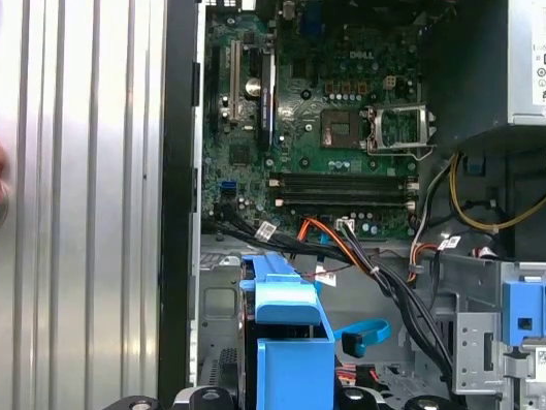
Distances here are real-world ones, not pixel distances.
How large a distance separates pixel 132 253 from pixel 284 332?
370 millimetres

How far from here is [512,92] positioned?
0.324 meters

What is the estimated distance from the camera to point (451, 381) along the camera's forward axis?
1.079 feet

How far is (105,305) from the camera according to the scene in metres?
0.444

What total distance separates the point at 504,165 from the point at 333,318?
26.0cm

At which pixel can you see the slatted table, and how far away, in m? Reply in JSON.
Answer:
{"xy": [76, 163], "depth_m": 0.448}

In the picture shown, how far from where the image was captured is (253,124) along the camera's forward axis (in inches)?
17.54

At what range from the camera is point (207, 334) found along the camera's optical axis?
1.468ft

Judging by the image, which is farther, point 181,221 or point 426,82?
point 426,82

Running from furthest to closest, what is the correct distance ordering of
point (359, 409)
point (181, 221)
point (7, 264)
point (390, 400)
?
point (7, 264)
point (390, 400)
point (181, 221)
point (359, 409)

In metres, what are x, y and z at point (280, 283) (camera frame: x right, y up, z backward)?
(0.002, -0.025, -0.130)

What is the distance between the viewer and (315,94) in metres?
0.455

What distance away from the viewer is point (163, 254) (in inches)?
11.00

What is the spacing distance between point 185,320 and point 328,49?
13.07 inches

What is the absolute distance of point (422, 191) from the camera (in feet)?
1.532

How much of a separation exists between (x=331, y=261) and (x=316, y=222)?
0.136 feet

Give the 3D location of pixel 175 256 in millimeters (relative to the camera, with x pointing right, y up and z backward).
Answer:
(-67, -36, -281)

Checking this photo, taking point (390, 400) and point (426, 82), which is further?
point (426, 82)
